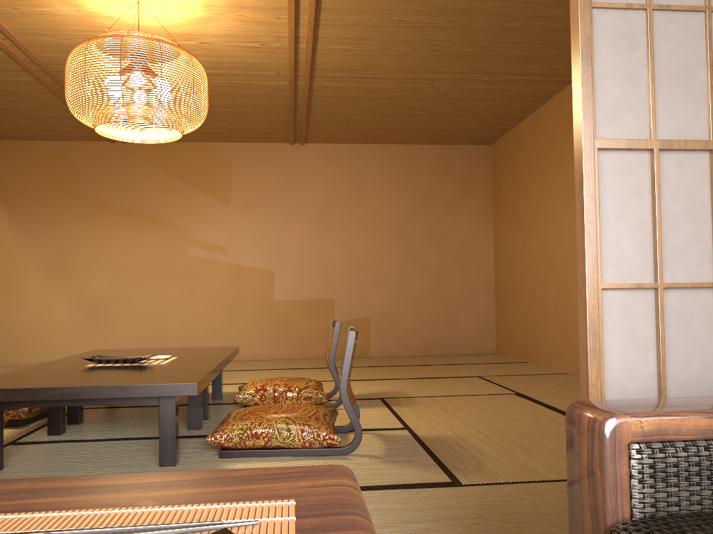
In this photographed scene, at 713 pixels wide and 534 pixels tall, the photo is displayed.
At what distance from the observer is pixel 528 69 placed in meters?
4.93

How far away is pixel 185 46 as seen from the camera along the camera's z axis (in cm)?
440

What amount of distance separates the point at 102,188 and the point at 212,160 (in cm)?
125

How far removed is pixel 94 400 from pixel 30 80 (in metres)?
3.59

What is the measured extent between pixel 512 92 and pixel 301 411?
12.6ft

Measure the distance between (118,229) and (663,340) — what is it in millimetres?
6578

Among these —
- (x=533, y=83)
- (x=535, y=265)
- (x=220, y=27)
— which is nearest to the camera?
(x=220, y=27)

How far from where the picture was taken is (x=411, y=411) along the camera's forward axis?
3.70 m

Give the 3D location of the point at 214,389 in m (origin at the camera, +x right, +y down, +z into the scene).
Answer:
(-0.98, 0.76, 4.26)

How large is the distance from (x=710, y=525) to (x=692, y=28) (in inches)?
104

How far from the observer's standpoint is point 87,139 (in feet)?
22.5

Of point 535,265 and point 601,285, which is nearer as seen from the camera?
point 601,285

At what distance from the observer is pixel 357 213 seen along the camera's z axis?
7.20 metres

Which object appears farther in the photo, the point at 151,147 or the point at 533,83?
the point at 151,147

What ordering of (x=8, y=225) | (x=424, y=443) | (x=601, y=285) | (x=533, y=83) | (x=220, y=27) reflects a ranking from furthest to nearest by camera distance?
(x=8, y=225)
(x=533, y=83)
(x=220, y=27)
(x=424, y=443)
(x=601, y=285)

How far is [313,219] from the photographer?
7148 mm

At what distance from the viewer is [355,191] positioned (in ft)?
23.7

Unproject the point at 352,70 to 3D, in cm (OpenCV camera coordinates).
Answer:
(-3, -166, 491)

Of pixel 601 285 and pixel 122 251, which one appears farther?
pixel 122 251

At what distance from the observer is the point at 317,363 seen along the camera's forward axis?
6.61m

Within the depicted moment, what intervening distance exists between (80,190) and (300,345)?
3.00 m

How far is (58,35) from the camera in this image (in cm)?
417

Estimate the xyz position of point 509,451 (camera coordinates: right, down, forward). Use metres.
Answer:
(0.67, 0.76, 2.72)
